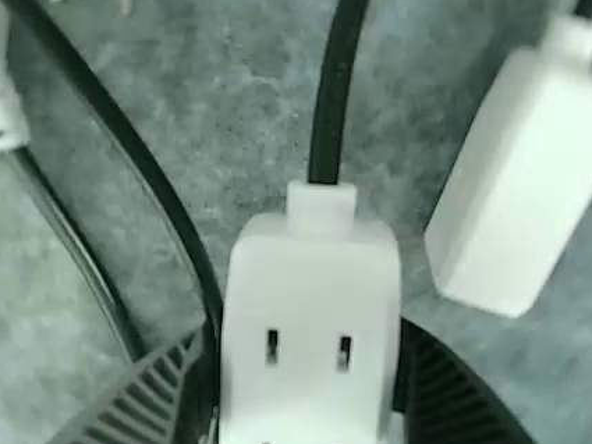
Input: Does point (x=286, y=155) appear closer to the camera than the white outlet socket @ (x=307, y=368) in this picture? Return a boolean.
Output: false
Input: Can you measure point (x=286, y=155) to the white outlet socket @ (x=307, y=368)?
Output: 5.4 cm
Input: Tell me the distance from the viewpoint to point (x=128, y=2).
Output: 12.8 cm
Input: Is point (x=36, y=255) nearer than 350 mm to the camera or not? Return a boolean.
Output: true
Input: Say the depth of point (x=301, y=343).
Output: 10.7 cm
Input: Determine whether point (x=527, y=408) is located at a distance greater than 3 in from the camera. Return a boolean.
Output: true
